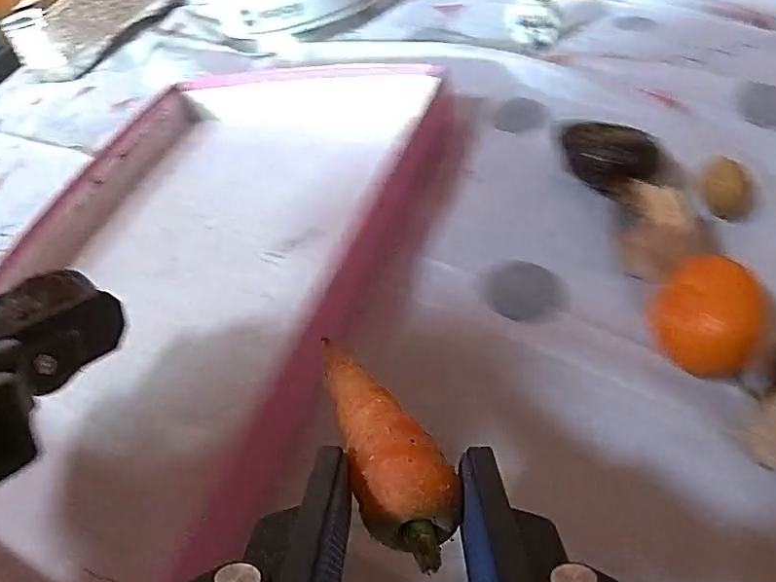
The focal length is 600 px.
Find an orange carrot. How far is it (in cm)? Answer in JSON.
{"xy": [402, 478], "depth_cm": 10.9}
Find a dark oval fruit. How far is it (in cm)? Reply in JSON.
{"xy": [608, 153], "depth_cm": 23.0}
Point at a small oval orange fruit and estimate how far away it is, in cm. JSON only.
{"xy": [710, 307], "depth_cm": 17.0}
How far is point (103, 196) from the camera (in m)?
0.312
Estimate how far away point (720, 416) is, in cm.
17.4
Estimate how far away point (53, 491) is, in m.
0.192
